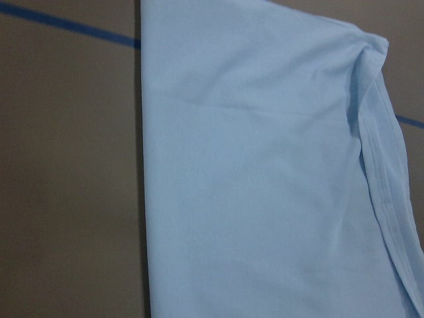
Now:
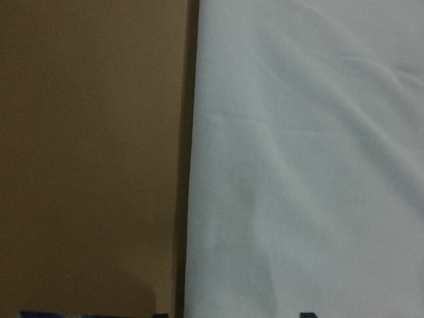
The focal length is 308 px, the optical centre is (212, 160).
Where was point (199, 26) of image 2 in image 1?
[151, 308]
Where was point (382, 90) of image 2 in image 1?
[297, 291]
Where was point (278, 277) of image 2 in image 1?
out of view
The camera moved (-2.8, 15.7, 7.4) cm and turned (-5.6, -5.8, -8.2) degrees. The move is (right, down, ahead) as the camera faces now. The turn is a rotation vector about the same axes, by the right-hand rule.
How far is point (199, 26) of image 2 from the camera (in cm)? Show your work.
Match in image 1: (151, 308)
Lens distortion: small
Without the rotation = (151, 308) rotated by (5.6, 5.8, 8.2) degrees = (167, 263)
Disparity in y = 263 - 26 = 237 px
Pixels from centre = 263 - 160 = 103 px
Depth = (focal length · move down - pixels from centre · move ahead) / disparity = (308 · 15.7 - 103 · 7.4) / 237 = (4835.6 - 762.2) / 237 = 4073.4 / 237 = 17.2 cm
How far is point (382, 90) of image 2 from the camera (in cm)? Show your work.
Match in image 1: (297, 291)
Lens distortion: small
Without the rotation = (297, 291) rotated by (5.6, 5.8, 8.2) degrees = (310, 273)
Disparity in y = 273 - 90 = 183 px
Pixels from centre = 273 - 160 = 113 px
Depth = (focal length · move down - pixels from centre · move ahead) / disparity = (308 · 15.7 - 113 · 7.4) / 183 = (4835.6 - 836.2) / 183 = 3999.4 / 183 = 21.9 cm
